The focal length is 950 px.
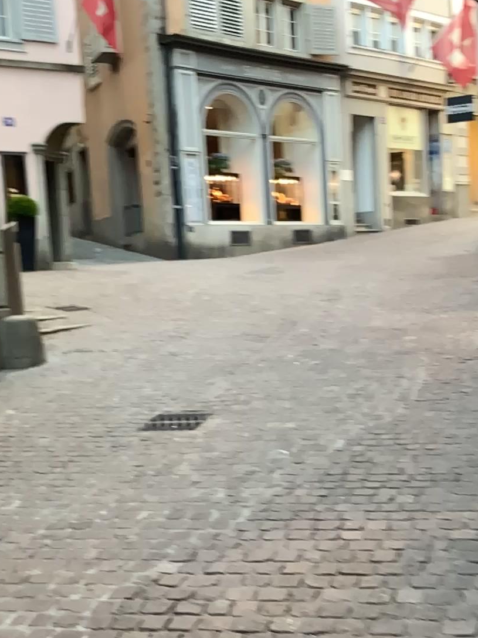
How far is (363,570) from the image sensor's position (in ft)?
10.2

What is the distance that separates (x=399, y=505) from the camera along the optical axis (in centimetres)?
376

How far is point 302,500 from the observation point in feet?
12.9

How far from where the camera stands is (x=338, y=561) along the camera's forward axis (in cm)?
322

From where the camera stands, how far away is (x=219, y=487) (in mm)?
4209

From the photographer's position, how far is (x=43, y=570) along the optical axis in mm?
3383
